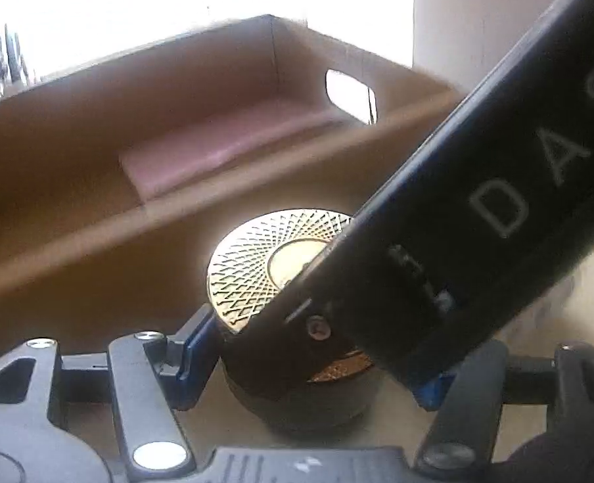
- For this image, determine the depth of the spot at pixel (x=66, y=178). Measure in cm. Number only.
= 46.8
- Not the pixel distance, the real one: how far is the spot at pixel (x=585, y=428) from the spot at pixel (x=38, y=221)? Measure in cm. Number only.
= 45.9
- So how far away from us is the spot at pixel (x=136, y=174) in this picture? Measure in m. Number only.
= 0.448
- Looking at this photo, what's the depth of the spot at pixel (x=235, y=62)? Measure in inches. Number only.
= 19.9
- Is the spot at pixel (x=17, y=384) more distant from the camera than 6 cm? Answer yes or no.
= Yes
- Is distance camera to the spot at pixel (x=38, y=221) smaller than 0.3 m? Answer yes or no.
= No
